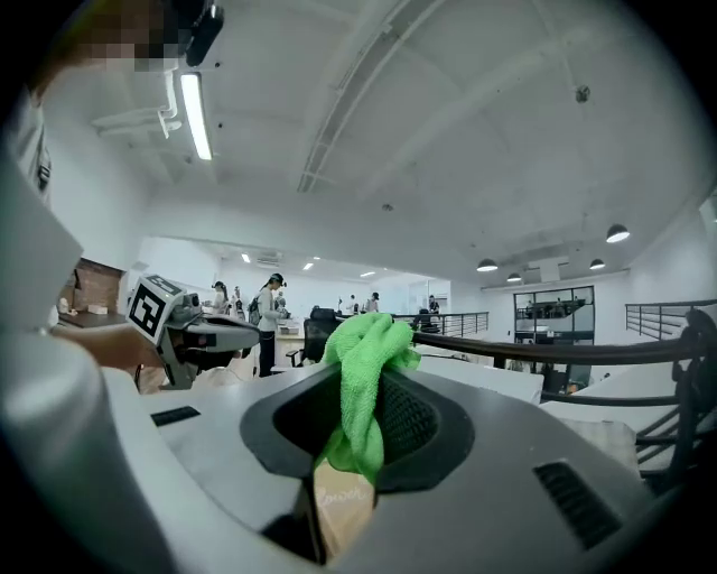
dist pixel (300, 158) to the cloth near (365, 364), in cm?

315.9 centimeters

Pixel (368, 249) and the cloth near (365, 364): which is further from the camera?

Pixel (368, 249)

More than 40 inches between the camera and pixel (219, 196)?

Yes

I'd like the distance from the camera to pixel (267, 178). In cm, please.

261.7 centimeters

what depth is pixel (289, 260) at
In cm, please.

522.4 centimeters

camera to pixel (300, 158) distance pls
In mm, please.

2285 millimeters

